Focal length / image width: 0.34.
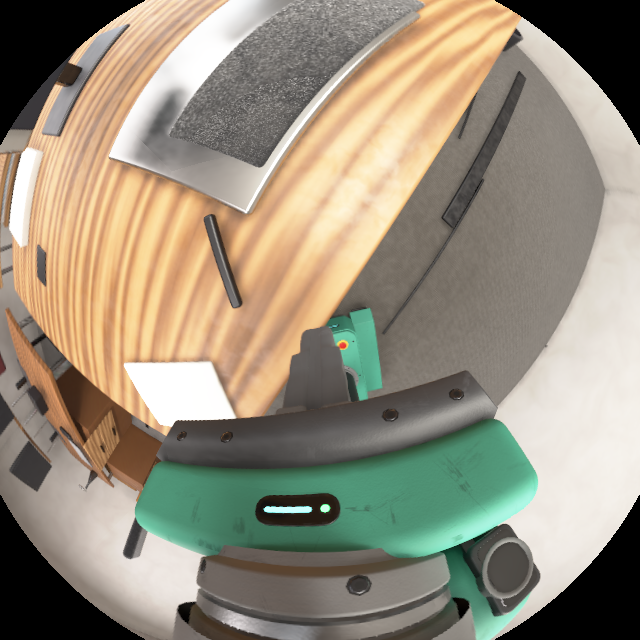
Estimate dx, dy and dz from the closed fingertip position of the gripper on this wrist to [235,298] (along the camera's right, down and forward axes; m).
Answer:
(-0.118, -0.044, 0.139)

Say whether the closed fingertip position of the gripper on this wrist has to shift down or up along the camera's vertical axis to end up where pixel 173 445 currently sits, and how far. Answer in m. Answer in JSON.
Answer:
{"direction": "down", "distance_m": 0.030}

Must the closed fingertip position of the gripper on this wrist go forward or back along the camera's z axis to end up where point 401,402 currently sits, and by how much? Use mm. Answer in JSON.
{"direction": "back", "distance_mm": 95}

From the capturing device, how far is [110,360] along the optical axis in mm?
359

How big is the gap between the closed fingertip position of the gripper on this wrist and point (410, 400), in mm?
99

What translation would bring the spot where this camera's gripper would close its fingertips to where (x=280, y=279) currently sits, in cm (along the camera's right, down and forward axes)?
(-5.4, -7.0, 14.6)

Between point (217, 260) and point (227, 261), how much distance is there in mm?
14

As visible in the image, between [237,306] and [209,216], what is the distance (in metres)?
0.132

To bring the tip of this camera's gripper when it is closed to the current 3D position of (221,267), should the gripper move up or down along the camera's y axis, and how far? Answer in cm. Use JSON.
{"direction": "up", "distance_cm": 8.5}

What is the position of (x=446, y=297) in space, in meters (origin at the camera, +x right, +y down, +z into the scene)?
(0.724, -0.129, 1.110)

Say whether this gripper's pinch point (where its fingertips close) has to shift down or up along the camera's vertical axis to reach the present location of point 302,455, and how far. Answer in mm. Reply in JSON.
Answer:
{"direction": "down", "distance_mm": 21}

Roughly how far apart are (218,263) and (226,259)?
0.040ft

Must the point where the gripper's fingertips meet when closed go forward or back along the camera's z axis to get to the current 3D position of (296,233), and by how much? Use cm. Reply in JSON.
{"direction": "forward", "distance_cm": 12.0}

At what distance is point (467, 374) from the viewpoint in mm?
57

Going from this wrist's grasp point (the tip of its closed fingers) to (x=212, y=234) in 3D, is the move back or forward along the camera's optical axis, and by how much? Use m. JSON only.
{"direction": "forward", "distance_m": 0.101}

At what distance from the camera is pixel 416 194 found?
88.5 centimetres

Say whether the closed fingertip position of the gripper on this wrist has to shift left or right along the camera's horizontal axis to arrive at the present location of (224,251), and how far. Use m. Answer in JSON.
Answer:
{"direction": "left", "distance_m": 0.129}

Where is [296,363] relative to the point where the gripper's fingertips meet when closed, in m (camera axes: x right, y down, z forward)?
(-0.012, 0.009, -0.040)

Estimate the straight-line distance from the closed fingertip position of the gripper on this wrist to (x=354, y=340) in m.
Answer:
0.800

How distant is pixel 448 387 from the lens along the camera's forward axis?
0.184ft
